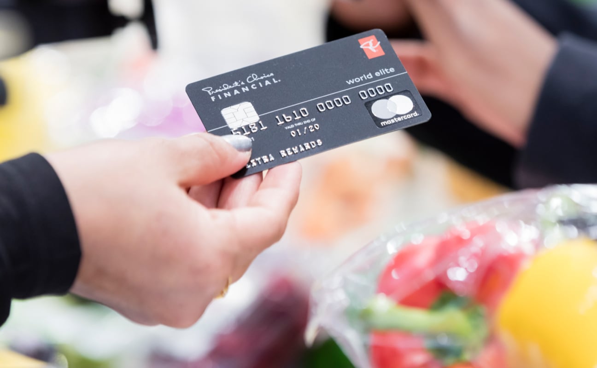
[request] Report the depth value at the credit card at pixel (312, 100). I need it in cm. Return JSON.
[reply] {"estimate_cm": 36.7}
[request] Report the depth value at the green pepper stem at pixel (417, 319). I need it in cm. Return JSON.
[reply] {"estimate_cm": 40.6}
[request] How long is the green pepper stem at pixel (417, 319) please in cm? Return JSON.
[reply] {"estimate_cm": 5.3}
[request] How long is the credit card at pixel (312, 100) in cm? Return JSON.
[reply] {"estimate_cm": 8.9}
